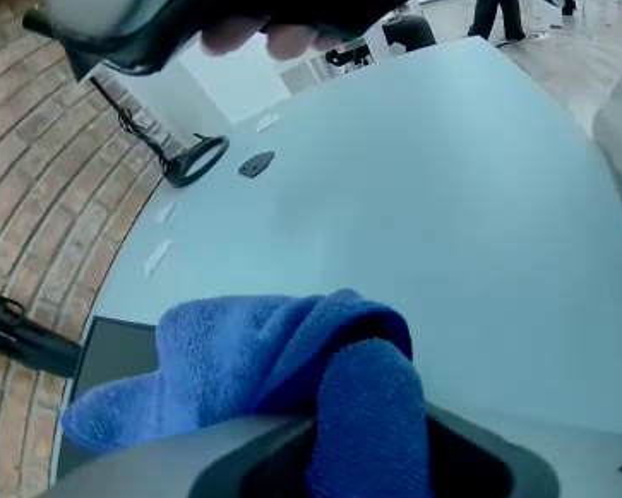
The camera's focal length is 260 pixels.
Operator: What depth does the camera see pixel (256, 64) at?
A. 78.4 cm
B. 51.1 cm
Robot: A
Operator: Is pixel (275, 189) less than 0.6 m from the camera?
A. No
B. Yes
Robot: B
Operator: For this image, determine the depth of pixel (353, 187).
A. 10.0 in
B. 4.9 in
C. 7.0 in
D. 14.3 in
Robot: A
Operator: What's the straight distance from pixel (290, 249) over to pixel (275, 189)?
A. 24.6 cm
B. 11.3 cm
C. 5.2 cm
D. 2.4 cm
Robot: B
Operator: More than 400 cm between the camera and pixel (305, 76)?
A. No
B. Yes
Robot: A
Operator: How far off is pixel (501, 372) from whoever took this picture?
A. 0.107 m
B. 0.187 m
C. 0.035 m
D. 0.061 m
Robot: A
